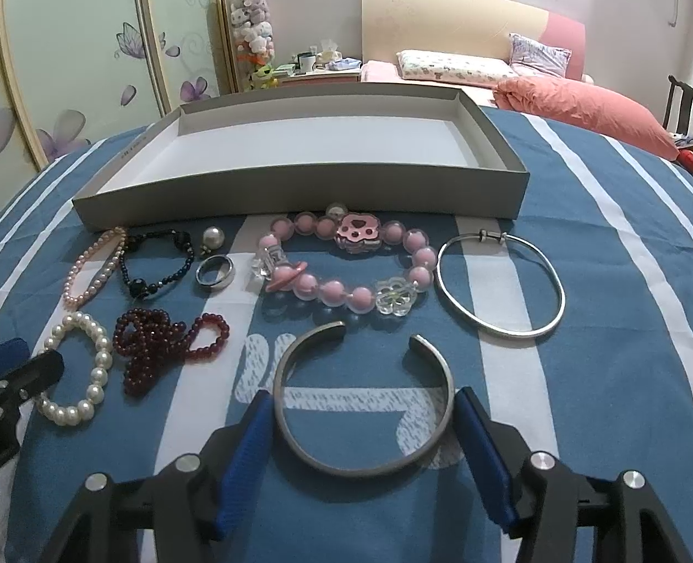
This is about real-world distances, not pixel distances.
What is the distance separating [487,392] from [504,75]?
6.205 ft

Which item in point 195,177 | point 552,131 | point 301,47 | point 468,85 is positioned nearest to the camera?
point 195,177

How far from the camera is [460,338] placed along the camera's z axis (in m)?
0.138

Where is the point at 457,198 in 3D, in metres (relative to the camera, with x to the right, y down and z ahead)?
(0.064, -0.049, 0.186)

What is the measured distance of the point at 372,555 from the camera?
8.2 centimetres

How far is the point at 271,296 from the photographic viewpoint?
16.0cm

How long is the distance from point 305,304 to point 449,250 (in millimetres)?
82

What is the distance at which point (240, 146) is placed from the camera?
0.290m

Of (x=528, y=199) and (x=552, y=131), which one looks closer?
(x=528, y=199)

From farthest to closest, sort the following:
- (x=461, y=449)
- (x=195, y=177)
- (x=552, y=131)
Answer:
(x=552, y=131)
(x=195, y=177)
(x=461, y=449)

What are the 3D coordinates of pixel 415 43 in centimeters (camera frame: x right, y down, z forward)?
(39.3, -147.3, 166.2)

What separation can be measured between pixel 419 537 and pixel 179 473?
0.078 meters

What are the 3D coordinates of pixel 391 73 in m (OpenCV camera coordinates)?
(0.224, -1.133, 1.570)

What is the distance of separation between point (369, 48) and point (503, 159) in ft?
6.675

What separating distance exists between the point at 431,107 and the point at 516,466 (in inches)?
13.61

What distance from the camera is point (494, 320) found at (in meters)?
0.143

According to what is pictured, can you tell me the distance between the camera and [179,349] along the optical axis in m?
0.136

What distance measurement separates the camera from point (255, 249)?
18.5 centimetres

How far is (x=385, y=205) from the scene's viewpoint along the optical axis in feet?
0.637

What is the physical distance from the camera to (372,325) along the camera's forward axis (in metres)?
0.146

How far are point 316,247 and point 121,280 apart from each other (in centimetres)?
12.6

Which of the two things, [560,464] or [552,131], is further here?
[552,131]

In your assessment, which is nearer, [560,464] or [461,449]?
[560,464]
